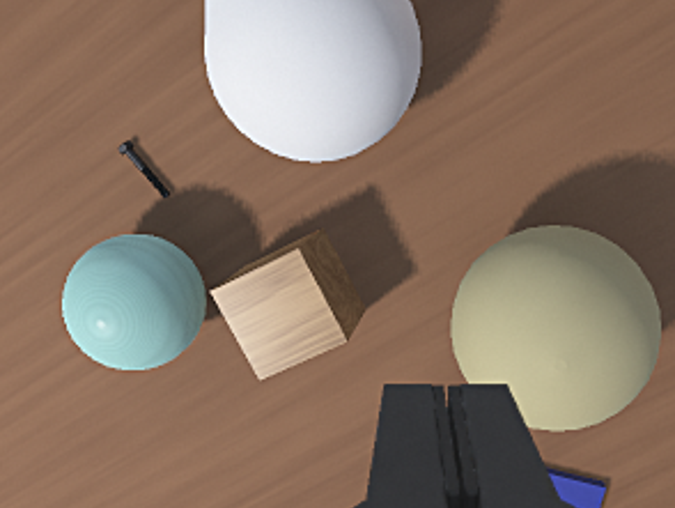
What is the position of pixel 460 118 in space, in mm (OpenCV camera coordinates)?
(37, -41, 221)

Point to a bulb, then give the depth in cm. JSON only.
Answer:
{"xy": [290, 8], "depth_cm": 16.9}

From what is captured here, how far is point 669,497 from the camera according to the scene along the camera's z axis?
9.20 inches

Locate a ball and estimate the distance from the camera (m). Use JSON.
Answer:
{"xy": [559, 325], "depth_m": 0.173}

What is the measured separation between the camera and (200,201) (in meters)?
0.245

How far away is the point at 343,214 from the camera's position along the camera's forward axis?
0.236 m

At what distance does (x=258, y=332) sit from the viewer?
0.714 ft

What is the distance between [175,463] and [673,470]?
0.571 feet

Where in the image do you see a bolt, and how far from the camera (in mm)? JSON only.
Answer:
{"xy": [143, 166], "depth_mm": 243}

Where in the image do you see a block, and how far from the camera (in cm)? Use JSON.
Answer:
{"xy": [290, 304], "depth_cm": 21.3}

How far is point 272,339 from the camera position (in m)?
0.217

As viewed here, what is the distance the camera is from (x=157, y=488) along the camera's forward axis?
0.276 m

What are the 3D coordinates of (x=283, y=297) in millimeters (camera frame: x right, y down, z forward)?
(-16, 13, 213)

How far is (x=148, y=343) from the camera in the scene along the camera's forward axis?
0.218 metres

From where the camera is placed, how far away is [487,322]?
0.183m
